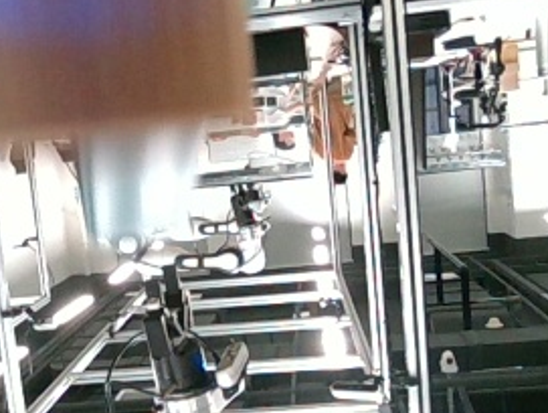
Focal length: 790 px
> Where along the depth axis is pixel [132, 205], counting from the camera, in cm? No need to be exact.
14
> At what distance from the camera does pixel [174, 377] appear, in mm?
1230
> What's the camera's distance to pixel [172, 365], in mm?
1228
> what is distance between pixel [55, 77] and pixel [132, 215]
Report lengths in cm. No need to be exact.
4
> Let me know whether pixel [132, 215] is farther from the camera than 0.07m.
yes
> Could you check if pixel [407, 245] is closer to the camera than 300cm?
yes
